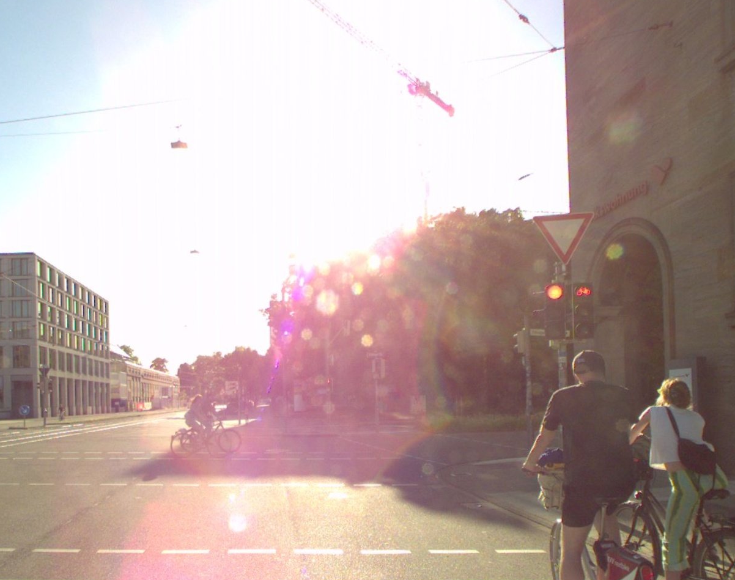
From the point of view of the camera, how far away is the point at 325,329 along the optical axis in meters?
44.8

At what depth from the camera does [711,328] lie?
11216mm

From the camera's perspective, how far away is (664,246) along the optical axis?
12473 mm

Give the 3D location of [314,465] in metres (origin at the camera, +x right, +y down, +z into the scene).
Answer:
(-1.34, 4.22, 14.07)

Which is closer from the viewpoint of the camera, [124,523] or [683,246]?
[124,523]

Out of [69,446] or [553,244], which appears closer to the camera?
[553,244]

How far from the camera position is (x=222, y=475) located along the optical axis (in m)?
11.9

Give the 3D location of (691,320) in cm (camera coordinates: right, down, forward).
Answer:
(552, 65, 1166)

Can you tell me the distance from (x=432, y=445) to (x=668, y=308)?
9347mm

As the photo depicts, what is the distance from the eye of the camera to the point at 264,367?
3025 inches

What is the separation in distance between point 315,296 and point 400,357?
31.5ft

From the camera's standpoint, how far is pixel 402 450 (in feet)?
59.1

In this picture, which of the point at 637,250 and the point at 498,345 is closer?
the point at 637,250

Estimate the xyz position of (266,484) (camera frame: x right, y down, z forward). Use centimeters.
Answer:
(-194, 359, 1065)

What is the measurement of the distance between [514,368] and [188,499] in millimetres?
36929

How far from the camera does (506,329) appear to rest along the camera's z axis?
1863 inches

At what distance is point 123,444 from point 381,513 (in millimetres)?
15177

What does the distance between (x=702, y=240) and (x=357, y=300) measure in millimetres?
37400

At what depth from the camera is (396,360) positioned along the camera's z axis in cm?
4555

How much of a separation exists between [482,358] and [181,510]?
157 feet

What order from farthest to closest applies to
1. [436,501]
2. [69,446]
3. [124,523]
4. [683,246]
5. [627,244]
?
[69,446], [627,244], [683,246], [436,501], [124,523]

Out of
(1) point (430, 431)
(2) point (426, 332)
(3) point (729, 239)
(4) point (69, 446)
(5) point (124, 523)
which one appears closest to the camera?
(5) point (124, 523)

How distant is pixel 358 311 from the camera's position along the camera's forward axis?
47211 millimetres
